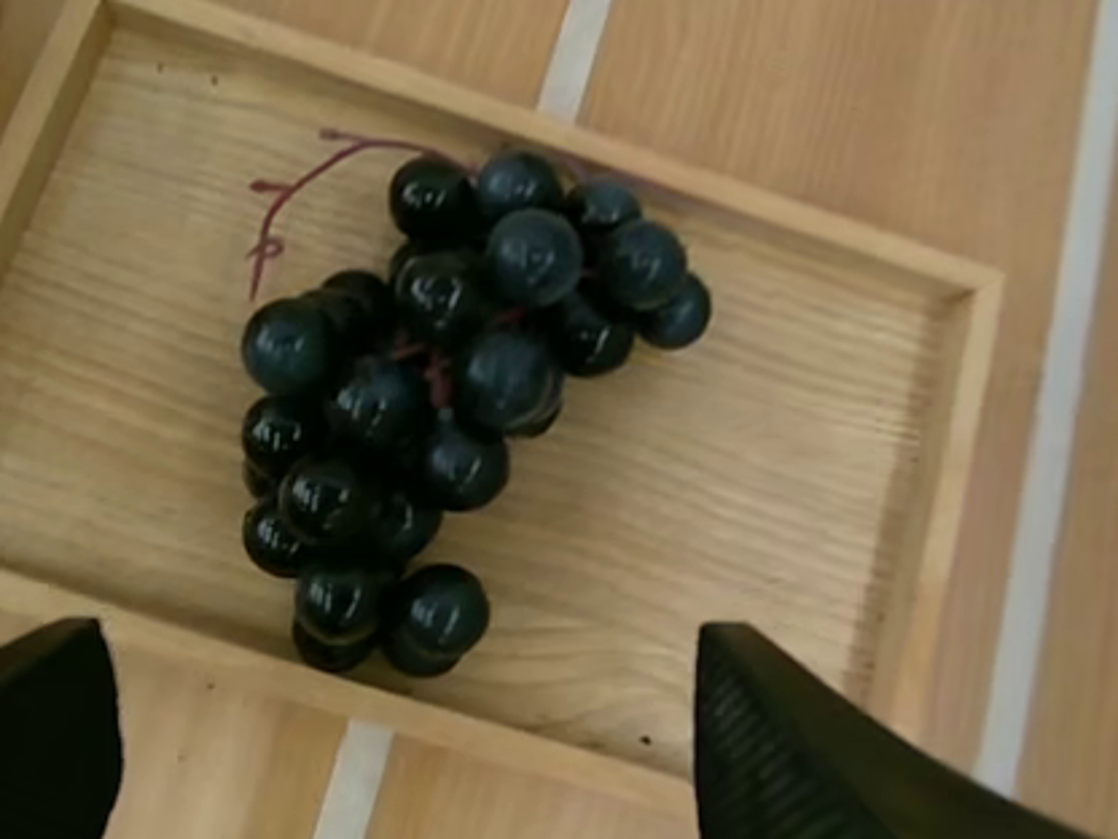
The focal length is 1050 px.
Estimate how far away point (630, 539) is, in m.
0.274
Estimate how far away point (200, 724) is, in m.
0.259
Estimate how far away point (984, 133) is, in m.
0.321
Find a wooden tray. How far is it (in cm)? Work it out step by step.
Pixel: (764, 477)
Endpoints: (348, 714), (546, 120)
Apparent size = √((546 - 348)² + (714 - 120)²) = 626 px
Real size ≈ 15.9 cm
Depth = focal length · real size / apparent size = 1050 · 15.9 / 626 = 26.7 cm
